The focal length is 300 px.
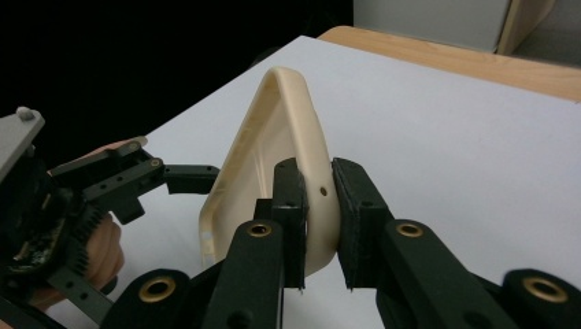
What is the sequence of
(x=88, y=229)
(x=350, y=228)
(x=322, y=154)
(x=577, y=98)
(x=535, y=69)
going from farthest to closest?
(x=535, y=69)
(x=577, y=98)
(x=88, y=229)
(x=322, y=154)
(x=350, y=228)

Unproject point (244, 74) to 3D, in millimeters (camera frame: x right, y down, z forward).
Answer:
(-75, -148, 494)

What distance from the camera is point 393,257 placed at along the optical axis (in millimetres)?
64

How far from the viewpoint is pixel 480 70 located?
403 millimetres

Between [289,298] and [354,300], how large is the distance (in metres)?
0.049

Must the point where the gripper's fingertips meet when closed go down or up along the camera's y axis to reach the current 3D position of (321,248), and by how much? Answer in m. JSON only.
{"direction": "down", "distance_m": 0.018}

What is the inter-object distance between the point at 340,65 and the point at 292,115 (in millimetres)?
366

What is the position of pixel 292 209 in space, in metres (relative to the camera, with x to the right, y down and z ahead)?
(0.001, 0.011, 0.076)

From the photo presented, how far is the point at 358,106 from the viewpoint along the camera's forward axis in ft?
1.230

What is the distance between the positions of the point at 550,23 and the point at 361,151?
176.8 cm

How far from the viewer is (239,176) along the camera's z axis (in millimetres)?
205

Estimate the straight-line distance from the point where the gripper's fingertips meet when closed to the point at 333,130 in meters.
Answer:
0.249

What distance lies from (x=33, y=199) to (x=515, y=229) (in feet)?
1.067

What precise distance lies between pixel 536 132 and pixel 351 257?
311mm

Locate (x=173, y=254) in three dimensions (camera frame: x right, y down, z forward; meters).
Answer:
(-0.111, 0.086, 0.284)

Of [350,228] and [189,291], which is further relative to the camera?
[350,228]

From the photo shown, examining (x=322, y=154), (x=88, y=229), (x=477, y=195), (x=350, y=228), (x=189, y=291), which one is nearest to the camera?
(x=189, y=291)

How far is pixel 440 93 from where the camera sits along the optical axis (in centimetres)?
35.6

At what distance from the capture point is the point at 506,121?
306 millimetres

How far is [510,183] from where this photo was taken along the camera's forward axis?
258mm

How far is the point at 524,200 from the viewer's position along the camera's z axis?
24.4 cm

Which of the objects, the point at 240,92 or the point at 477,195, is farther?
the point at 240,92

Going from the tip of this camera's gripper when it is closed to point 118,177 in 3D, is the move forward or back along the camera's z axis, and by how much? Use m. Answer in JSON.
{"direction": "forward", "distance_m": 0.079}

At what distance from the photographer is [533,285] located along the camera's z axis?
2.19 inches

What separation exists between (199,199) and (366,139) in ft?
0.645

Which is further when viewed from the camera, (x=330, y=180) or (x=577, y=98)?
(x=577, y=98)

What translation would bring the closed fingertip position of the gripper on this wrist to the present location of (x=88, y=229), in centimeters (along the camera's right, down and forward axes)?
(-12.9, 3.3, 6.5)
